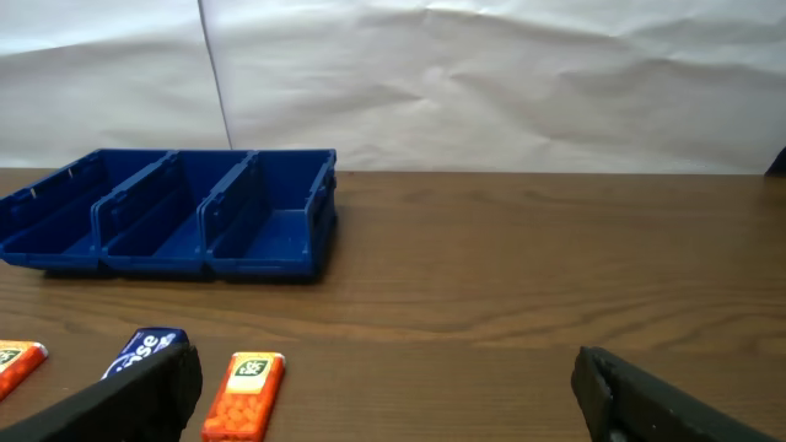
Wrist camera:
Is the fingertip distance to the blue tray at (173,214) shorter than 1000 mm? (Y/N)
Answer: Y
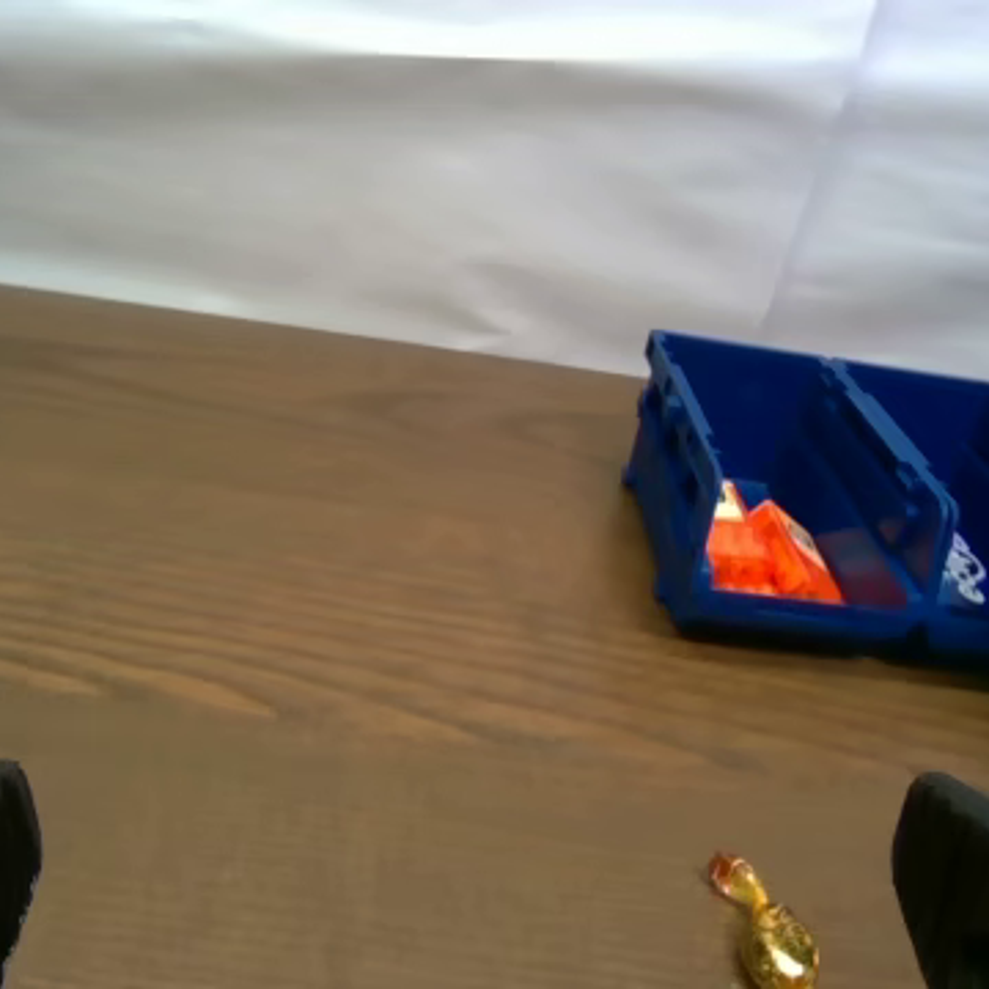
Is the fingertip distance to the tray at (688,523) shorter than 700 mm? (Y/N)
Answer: Y
